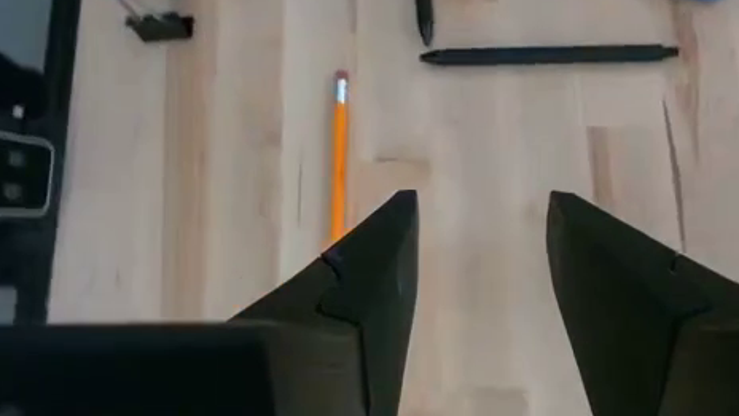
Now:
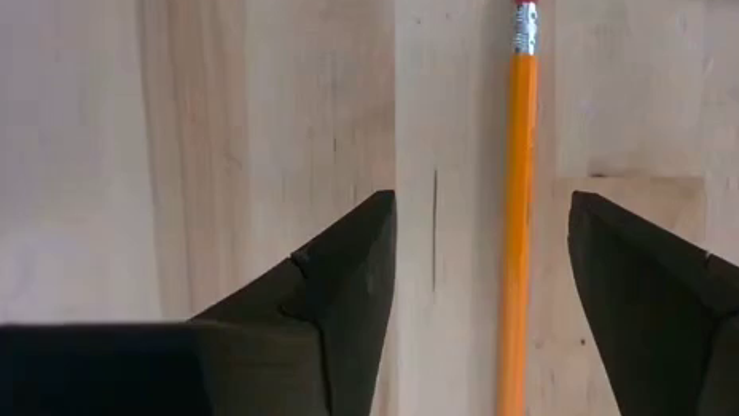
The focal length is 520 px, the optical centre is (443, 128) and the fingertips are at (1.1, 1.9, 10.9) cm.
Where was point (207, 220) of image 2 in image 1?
[190, 193]
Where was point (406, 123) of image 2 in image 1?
[287, 138]
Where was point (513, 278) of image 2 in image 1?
[336, 218]
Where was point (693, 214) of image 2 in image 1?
[426, 178]
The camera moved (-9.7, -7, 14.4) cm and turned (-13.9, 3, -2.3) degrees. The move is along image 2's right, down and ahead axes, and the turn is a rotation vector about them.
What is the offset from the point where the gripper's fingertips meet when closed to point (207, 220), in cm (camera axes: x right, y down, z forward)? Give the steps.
Same point in image 1: (190, 193)
Lens distortion: small
With the camera's turn undone = (190, 193) rotated by (13.9, -3, 2.3) degrees = (155, 55)
Parallax in y = 55 − 220 = -165 px
Pixels from centre = 55 − 128 = -73 px
Depth = (focal length × move down − pixels from centre × move ahead) / parallax = (520 × (-7) − (-73) × 14.4) / (-165) = (-3640 − (-1051.2)) / (-165) = -2588.8 / (-165) = 15.7 cm
Right of the camera = (x − centre x) × depth / focal length = (207 − 443) × 15.7 / 520 = -7.1 cm
Down from the camera = (y − centre y) × depth / focal length = (220 − 128) × 15.7 / 520 = 2.8 cm
From the fingertips = (right, down, depth) − fingertips = (-7.1, 2.8, 15.7) − (1.1, 1.9, 10.9) = (-8.2, 0.9, 4.8) cm
Would closing now pinch that exact spot? no
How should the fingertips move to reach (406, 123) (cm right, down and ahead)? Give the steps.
Same point in image 1: (287, 138)
Lens distortion: small
With the camera's turn undone = (287, 138) rotated by (13.9, -3, 2.3) degrees = (254, 2)
Parallax in x = 254 − 406 = -152 px
Pixels from centre = 254 − 443 = -189 px
Depth = (focal length × move right − pixels from centre × move ahead) / parallax = (520 × (-9.7) − (-189) × 14.4) / (-152) = (-5044 − (-2721.6)) / (-152) = -2322.4 / (-152) = 15.3 cm
Right of the camera = (x − centre x) × depth / focal length = (406 − 443) × 15.3 / 520 = -1.1 cm
Down from the camera = (y − centre y) × depth / focal length = (123 − 128) × 15.3 / 520 = -0.1 cm
From the fingertips = (right, down, depth) − fingertips = (-1.1, -0.1, 15.3) − (1.1, 1.9, 10.9) = (-2.2, -2.0, 4.4) cm
Would closing now pinch that exact spot? no
